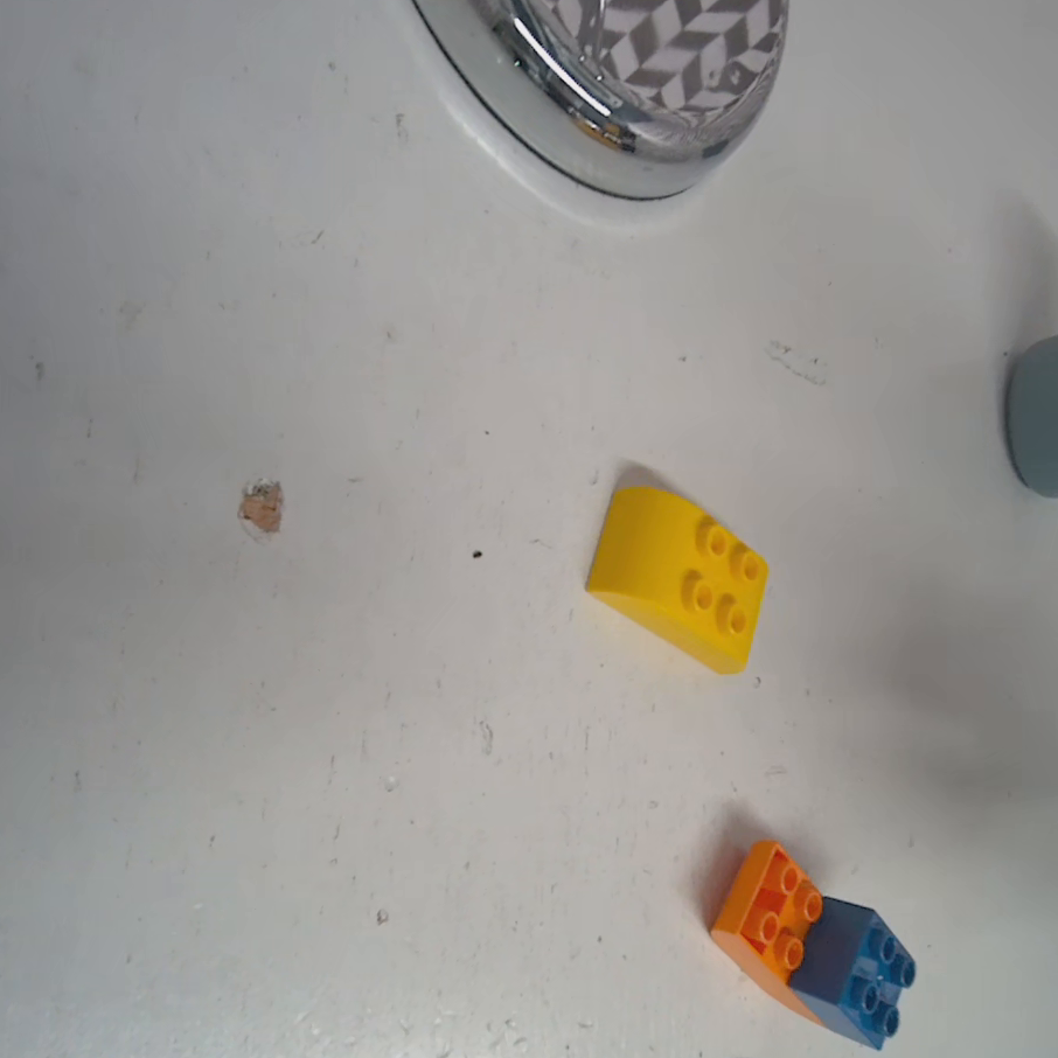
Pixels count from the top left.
Is the mounted blue brick at <854, 976> more than 1.5 centimetres in width? Reply YES or NO. -> YES
